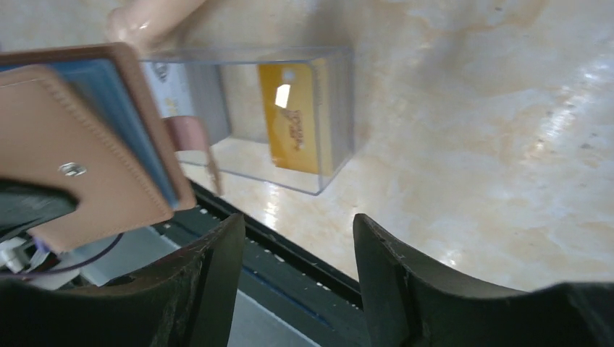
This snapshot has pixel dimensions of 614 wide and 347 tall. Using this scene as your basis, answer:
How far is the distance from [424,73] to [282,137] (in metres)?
0.11

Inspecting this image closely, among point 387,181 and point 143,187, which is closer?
point 143,187

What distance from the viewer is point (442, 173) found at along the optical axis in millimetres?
239

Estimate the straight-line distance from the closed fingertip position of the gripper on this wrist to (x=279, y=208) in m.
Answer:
0.20

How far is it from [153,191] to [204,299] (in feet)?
0.30

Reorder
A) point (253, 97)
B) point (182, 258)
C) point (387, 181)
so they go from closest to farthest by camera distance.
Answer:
point (182, 258) < point (387, 181) < point (253, 97)

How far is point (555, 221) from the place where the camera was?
8.43 inches

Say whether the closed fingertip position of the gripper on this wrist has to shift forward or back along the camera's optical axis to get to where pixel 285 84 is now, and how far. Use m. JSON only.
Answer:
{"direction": "forward", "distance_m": 0.070}

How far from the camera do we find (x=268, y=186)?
343 millimetres

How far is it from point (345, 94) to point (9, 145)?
194 mm

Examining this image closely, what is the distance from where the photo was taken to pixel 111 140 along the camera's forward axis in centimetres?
13.2

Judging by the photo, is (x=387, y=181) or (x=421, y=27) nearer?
(x=421, y=27)

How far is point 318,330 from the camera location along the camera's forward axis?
41.6 cm

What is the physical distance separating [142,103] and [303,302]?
1.131 ft

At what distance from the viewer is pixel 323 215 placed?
32.2 cm

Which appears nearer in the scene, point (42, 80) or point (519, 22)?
point (42, 80)

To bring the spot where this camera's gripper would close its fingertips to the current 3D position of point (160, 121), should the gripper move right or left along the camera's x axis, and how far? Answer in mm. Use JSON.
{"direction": "left", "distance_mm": 64}

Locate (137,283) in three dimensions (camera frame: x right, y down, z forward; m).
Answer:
(-0.038, 0.024, 0.068)

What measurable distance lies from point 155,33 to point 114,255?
58.9cm

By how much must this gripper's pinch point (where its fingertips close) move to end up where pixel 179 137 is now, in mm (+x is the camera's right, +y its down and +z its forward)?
(-63, -40, 14)

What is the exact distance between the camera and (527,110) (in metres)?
0.19

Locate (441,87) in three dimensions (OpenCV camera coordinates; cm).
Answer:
(9.1, -6.0, 21.1)

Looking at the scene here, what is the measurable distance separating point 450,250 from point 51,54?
28.7cm

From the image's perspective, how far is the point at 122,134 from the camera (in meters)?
0.14

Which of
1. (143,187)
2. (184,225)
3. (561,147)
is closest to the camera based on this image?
(143,187)

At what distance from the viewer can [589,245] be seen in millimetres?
211

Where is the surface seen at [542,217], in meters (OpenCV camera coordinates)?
(0.165, 0.029, 0.217)
